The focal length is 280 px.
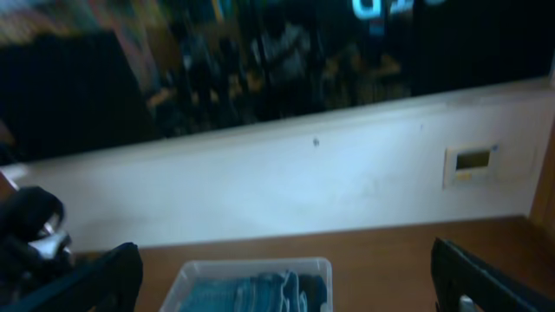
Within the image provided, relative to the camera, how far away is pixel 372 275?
2.504 ft

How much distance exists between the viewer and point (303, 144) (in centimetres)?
79.4

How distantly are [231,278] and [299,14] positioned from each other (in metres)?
0.688

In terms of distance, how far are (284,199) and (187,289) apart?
1.220 ft

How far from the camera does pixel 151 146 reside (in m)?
0.880

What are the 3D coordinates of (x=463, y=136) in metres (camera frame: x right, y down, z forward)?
(0.488, -0.048, 0.722)

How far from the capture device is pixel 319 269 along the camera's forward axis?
675mm

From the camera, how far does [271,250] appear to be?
925 millimetres

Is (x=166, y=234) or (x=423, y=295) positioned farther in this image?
(x=166, y=234)

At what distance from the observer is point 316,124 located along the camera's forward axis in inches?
30.24

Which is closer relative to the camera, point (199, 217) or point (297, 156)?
point (297, 156)

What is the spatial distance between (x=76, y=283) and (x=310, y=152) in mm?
756

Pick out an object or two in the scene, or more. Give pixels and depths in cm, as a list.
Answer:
- back wall (287,191): 87.9 cm

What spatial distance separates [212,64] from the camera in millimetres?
771

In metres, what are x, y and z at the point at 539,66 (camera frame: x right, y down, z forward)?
(0.641, -0.215, 0.675)

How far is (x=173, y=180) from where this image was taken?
896mm

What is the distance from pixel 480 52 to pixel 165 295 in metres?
1.086
